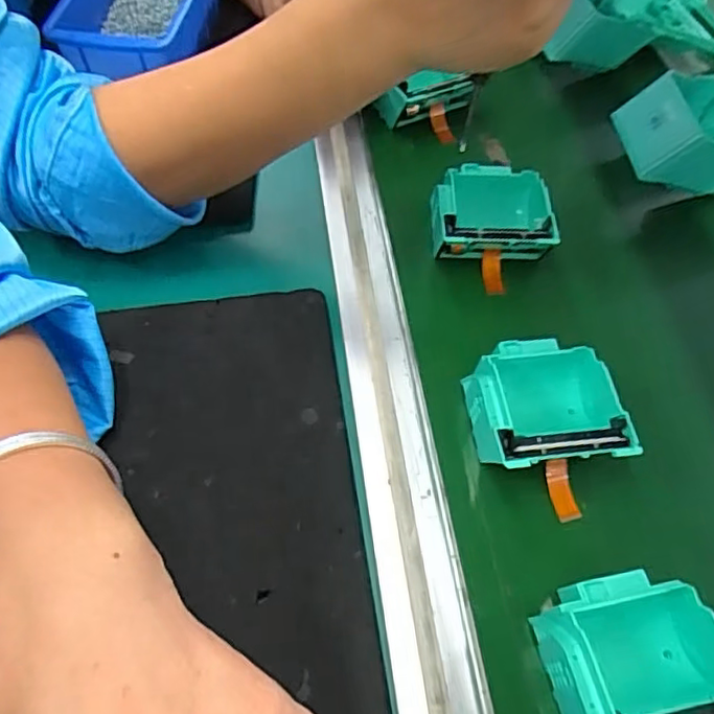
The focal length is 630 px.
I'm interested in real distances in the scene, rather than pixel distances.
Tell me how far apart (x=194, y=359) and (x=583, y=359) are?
0.224 m

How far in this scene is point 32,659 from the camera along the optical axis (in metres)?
0.174

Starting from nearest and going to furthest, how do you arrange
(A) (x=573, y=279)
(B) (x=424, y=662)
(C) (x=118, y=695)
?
1. (C) (x=118, y=695)
2. (B) (x=424, y=662)
3. (A) (x=573, y=279)

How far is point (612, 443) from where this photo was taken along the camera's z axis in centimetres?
32.4

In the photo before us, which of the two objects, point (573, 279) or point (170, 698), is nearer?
point (170, 698)

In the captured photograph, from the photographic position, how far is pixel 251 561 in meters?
0.305

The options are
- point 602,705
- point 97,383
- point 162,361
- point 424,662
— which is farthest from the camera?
point 162,361

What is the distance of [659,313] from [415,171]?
20.7 centimetres

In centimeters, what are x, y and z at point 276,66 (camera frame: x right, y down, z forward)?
(-4.2, -14.9, 32.7)

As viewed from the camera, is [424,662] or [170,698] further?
[424,662]

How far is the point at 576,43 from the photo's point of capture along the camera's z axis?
0.534m

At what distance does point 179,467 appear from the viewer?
0.331 metres

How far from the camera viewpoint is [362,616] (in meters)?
0.294

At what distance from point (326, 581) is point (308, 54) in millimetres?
261

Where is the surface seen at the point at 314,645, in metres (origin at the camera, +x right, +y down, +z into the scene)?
(-0.020, 0.134, 0.287)

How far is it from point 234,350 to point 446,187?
0.180 meters

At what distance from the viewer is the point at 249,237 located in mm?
438

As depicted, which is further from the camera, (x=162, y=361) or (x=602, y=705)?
(x=162, y=361)

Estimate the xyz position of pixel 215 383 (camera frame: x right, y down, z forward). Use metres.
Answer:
(-0.082, 0.015, 0.362)

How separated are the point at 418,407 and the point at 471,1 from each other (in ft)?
0.678

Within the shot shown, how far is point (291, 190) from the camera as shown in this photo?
1.374 ft

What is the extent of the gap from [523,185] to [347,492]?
24.9 centimetres

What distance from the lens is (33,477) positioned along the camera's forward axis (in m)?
0.211
